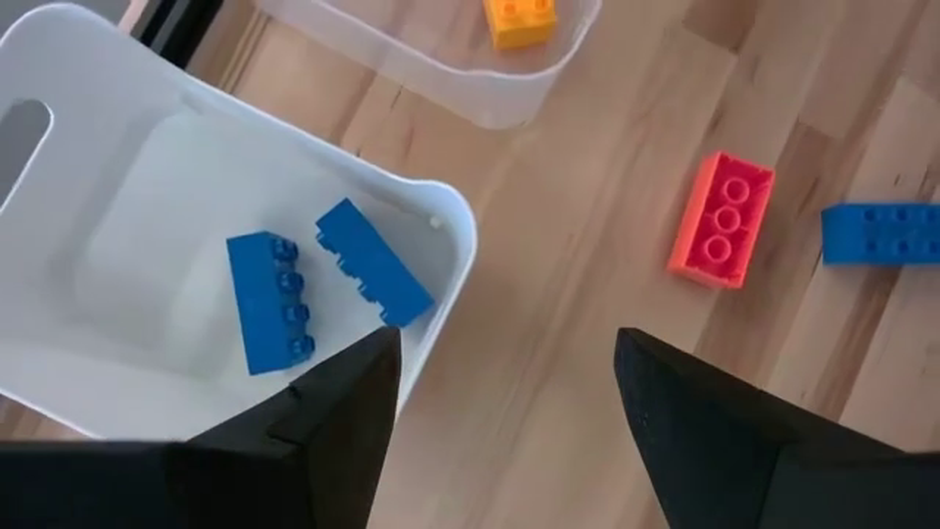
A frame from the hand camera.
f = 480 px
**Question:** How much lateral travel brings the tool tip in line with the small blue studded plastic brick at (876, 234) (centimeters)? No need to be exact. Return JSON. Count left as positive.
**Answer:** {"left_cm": -20}

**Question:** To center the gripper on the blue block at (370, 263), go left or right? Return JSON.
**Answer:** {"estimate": "left"}

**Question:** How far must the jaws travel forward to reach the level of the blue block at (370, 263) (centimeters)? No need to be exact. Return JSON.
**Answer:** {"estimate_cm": 11}

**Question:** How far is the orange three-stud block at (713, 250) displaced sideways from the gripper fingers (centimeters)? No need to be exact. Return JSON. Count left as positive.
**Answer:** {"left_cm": -11}

